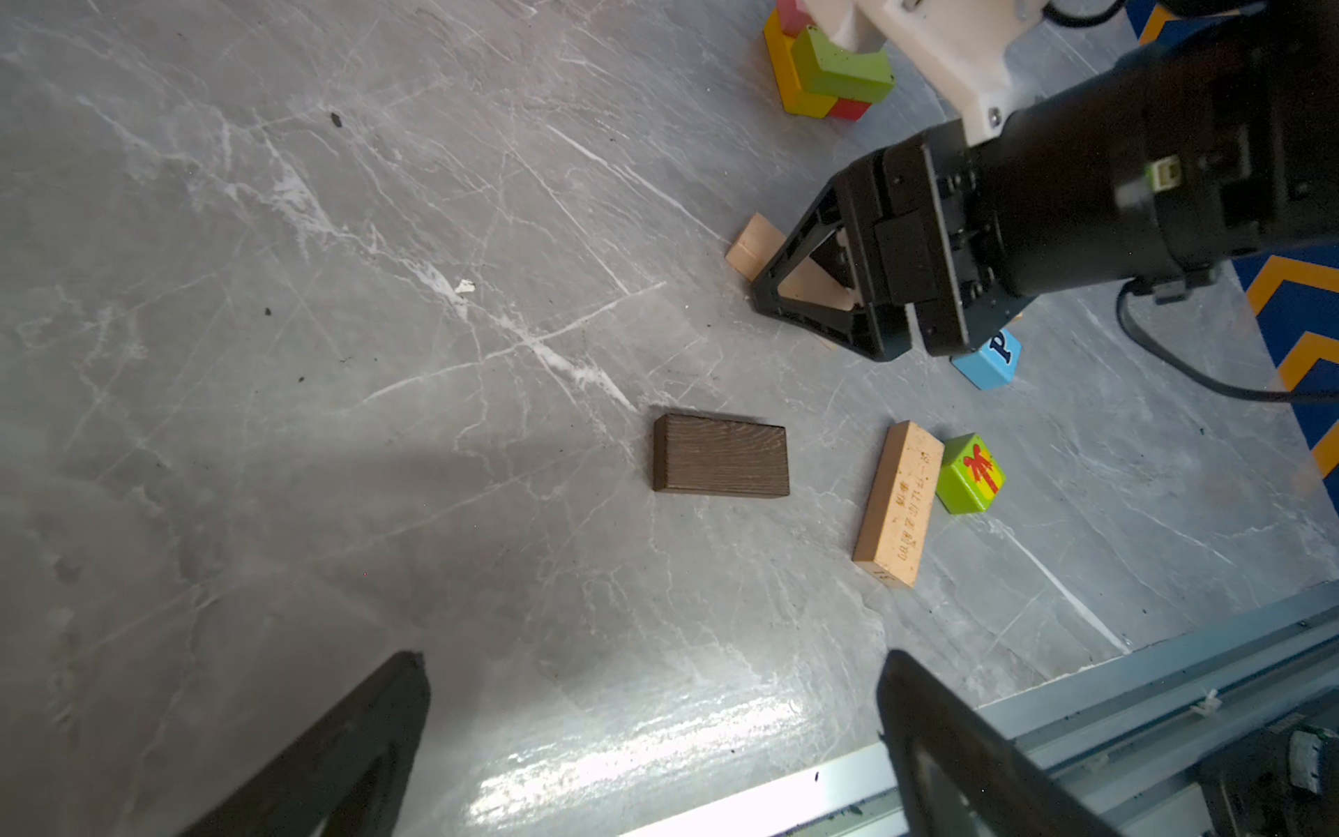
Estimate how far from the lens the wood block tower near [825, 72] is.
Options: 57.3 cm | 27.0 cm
27.0 cm
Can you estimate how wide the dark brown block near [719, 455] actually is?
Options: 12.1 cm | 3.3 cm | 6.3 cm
3.3 cm
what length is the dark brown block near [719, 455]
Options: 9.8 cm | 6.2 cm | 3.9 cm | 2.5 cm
6.2 cm
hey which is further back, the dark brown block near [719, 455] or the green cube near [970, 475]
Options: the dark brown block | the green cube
the green cube
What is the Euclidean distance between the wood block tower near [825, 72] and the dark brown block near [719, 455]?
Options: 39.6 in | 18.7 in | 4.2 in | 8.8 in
8.8 in
